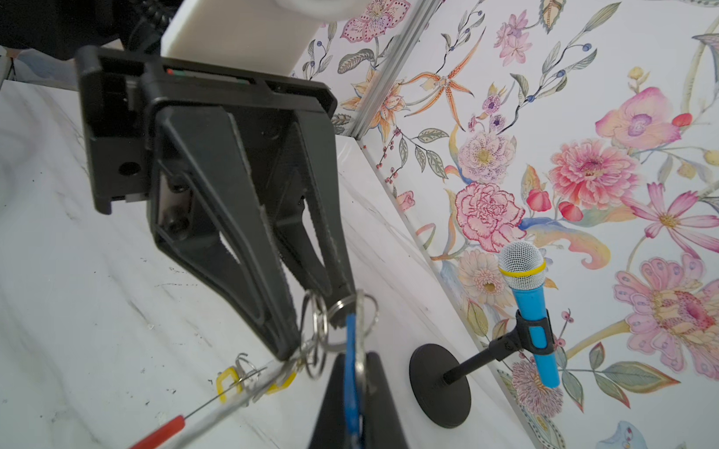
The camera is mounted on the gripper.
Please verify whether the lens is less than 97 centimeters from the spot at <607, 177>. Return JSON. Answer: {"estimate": true}
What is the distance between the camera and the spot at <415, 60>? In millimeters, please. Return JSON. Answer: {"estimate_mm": 752}
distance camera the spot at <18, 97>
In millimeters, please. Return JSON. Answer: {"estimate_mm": 431}
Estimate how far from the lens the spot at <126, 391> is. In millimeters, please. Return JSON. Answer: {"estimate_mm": 314}
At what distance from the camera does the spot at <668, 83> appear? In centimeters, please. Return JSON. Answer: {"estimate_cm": 42}
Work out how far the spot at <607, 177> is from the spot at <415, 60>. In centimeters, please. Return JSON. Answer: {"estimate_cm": 50}
